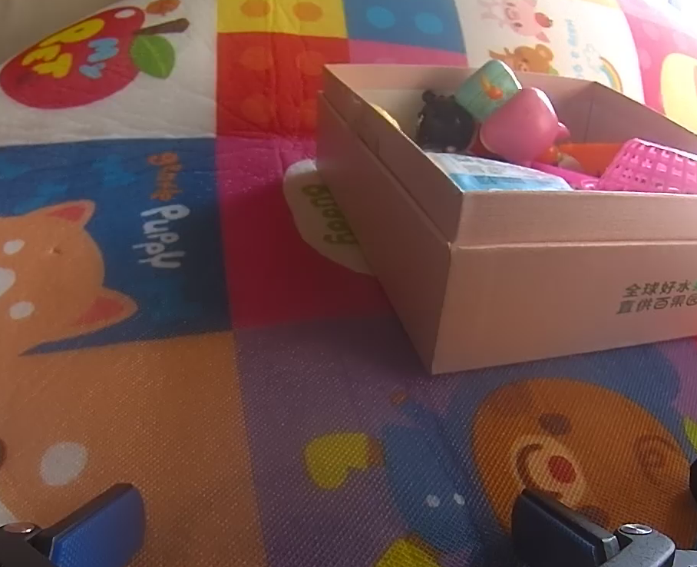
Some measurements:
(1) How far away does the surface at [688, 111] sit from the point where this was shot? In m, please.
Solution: 0.510
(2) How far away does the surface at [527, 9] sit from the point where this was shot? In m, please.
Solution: 0.472
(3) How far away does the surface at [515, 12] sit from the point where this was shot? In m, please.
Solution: 0.467
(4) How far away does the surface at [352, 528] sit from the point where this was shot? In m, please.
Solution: 0.144
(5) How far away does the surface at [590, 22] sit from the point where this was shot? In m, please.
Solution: 0.488
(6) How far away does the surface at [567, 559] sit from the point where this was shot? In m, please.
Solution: 0.100
